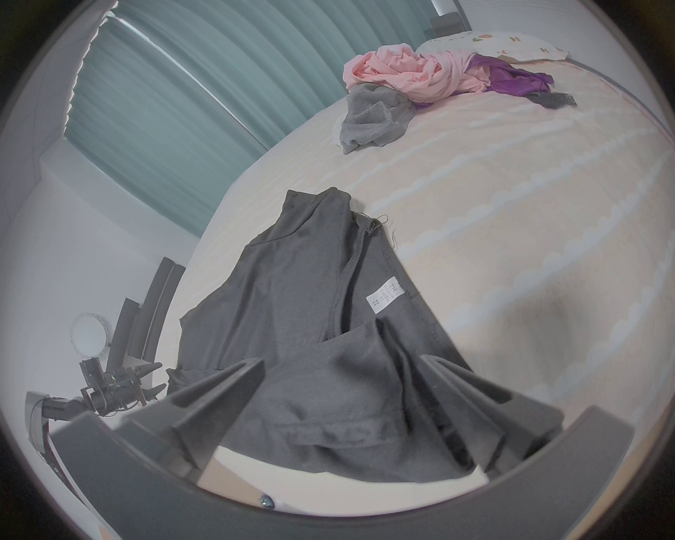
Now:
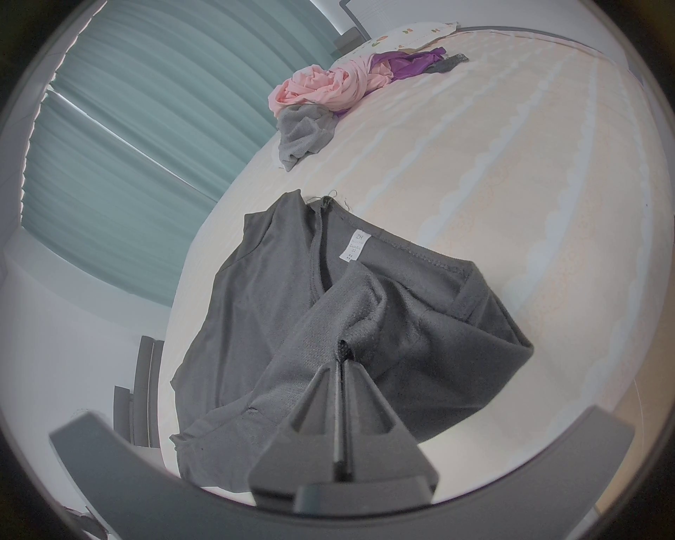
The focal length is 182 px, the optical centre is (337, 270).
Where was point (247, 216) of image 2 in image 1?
[290, 193]
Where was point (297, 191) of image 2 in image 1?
[348, 195]
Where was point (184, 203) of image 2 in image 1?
[233, 143]
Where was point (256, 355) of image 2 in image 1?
[264, 346]
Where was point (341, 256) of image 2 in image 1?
[368, 298]
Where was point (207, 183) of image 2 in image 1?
[262, 128]
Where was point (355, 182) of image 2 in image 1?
[411, 212]
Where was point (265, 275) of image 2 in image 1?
[292, 272]
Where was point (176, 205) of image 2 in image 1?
[225, 143]
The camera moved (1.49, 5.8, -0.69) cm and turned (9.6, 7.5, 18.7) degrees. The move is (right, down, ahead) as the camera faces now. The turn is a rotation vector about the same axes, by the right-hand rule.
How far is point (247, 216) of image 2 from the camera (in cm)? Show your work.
Same point in image 1: (290, 193)
Lens distortion: too large to triangulate
Depth ≈ 33.8 cm
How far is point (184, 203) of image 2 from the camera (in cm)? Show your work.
Same point in image 1: (233, 143)
Lens distortion: too large to triangulate
Depth ≈ 121.7 cm
